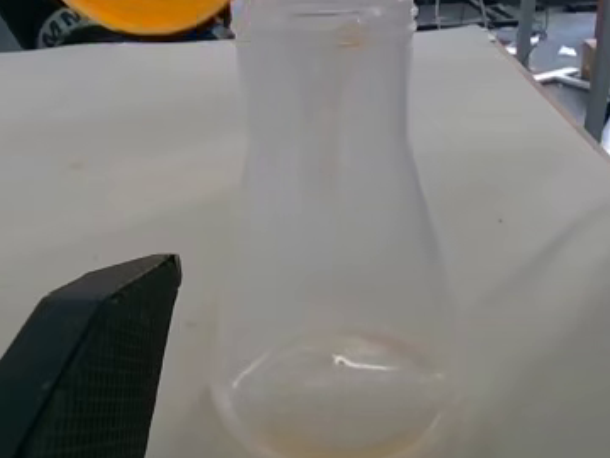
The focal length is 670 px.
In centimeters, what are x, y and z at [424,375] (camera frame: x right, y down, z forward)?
(4.1, 5.0, 22.5)

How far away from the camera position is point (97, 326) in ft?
0.236

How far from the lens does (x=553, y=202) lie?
0.347 m

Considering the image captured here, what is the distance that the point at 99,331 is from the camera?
0.236 feet

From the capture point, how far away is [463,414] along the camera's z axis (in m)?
0.211

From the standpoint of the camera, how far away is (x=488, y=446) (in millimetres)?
199

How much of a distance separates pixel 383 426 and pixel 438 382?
1.03 inches

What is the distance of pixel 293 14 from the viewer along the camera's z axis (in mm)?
143

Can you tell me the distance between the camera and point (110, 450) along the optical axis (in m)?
0.073

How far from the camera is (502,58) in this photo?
0.582 m

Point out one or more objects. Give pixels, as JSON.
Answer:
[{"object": "bottle", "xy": [331, 256]}]

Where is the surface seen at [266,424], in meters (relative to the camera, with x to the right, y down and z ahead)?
(-0.012, 0.062, 0.213)

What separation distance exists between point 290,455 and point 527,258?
0.499 ft
